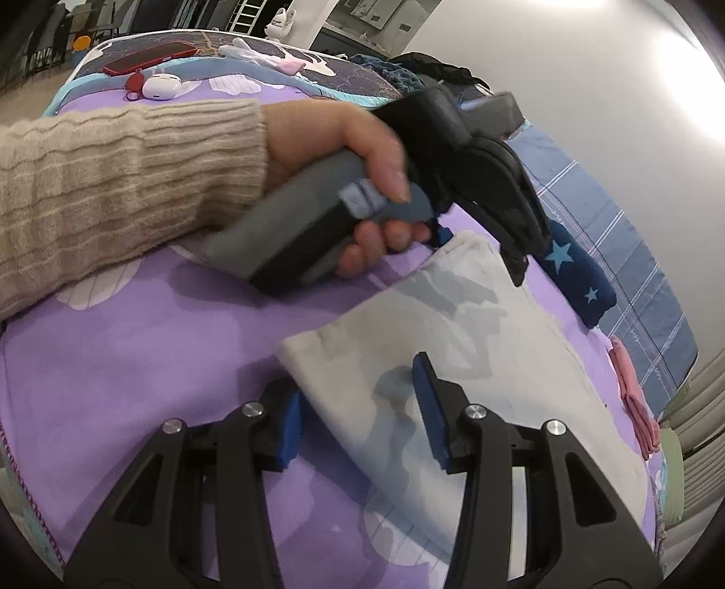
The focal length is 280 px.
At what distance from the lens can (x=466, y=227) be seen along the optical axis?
1.065ft

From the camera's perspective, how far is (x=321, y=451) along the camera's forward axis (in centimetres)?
9.4

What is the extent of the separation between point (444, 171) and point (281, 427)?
0.438 feet

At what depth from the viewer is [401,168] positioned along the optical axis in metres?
0.121

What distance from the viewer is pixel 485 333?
0.600 feet

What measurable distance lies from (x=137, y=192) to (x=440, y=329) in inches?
6.81

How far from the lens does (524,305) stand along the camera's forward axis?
251mm

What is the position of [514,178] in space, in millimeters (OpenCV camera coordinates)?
(74, -53, 115)

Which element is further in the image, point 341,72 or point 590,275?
point 341,72

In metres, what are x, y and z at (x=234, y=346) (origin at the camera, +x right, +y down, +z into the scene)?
(-0.053, 0.025, 0.104)

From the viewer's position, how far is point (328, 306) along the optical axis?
5.60 inches

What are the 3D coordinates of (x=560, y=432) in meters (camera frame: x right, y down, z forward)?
(0.061, 0.045, 0.061)

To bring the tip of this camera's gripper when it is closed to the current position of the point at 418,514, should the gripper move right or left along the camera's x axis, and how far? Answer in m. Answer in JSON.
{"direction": "right", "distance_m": 0.022}

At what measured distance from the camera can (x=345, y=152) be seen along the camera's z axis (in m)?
0.120

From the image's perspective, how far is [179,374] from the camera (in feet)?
0.280

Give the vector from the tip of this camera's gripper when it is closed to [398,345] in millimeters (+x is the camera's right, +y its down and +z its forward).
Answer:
(16, -8, 6)

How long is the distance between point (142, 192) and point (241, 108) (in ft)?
0.197

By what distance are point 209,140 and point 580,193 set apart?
127.5 cm

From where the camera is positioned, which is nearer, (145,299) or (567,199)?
(145,299)

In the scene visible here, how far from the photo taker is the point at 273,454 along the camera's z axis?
0.063 metres

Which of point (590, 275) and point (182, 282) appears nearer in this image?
point (182, 282)

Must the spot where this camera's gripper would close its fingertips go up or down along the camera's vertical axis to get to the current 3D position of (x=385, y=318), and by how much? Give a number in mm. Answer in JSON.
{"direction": "up", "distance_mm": 20}

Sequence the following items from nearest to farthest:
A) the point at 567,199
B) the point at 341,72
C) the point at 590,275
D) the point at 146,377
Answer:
the point at 146,377 → the point at 590,275 → the point at 341,72 → the point at 567,199

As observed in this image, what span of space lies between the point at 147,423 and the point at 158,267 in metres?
0.072

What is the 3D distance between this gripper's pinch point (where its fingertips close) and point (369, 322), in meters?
0.020

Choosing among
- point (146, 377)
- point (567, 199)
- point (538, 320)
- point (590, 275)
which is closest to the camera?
point (146, 377)
